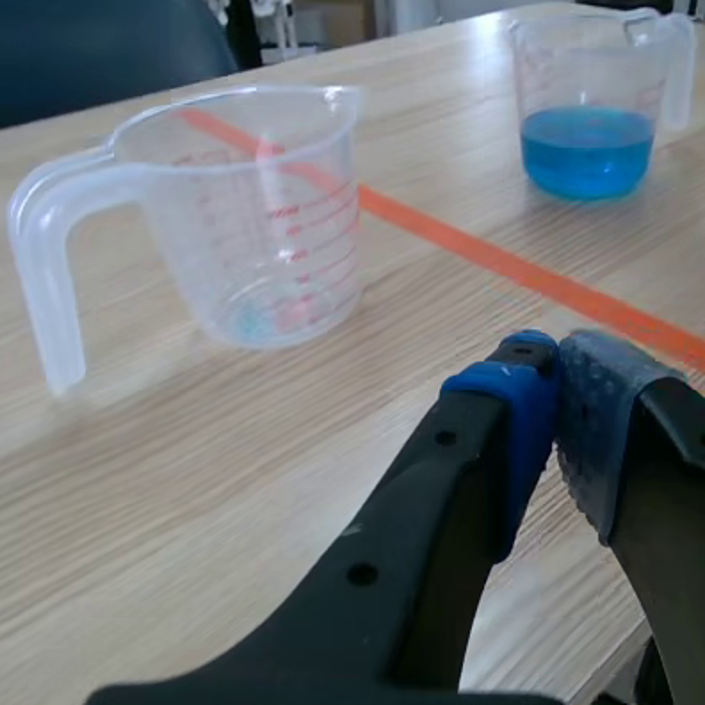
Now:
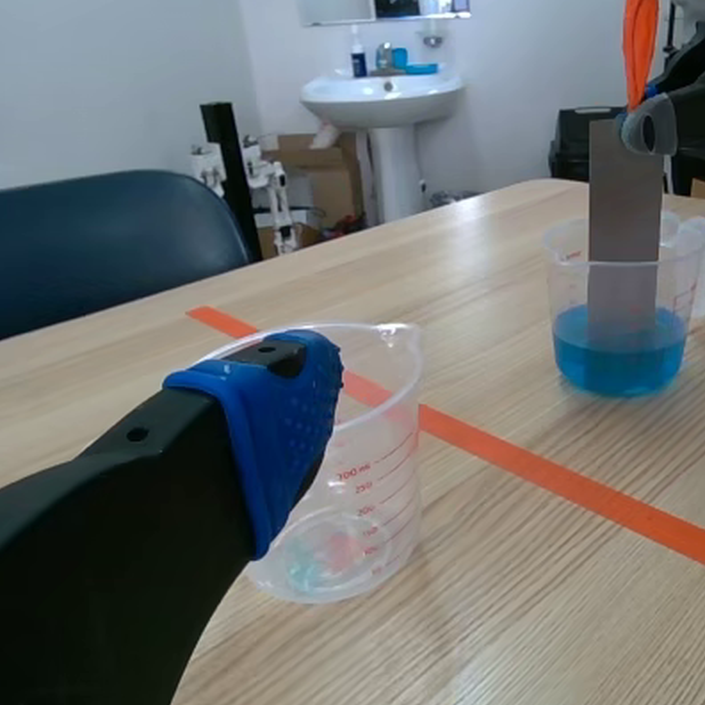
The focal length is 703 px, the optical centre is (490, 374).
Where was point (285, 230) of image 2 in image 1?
hidden
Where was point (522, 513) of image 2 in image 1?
[466, 289]
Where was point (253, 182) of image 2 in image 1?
[259, 10]
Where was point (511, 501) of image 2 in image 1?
[458, 279]
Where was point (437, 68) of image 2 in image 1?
out of view
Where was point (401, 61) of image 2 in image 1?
out of view
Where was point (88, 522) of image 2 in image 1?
on the gripper
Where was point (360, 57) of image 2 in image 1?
out of view
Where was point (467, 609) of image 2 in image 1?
[399, 360]
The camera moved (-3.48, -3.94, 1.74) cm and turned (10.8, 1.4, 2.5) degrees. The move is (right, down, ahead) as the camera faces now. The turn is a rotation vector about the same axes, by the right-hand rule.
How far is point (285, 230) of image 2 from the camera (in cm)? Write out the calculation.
In image 1: hidden, so can't triangulate
Depth by eye ≈ 221.2 cm
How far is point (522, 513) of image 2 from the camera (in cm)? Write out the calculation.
In image 1: (466, 289)
Lens distortion: small
Corrected for the turn = (466, 289) rotated by (-10.8, -1.4, -2.5) degrees = (448, 423)
Parallax in y = 423 − 513 = -90 px
Pixels from centre = 423 − 374 = 49 px
Depth = (focal length × move down − pixels from centre × move ahead) / parallax = (703 × (-3.94) − 49 × 1.74) / (-90) = (-2769.82 − 85.26) / (-90) = -2855.08 / (-90) = 31.7 cm
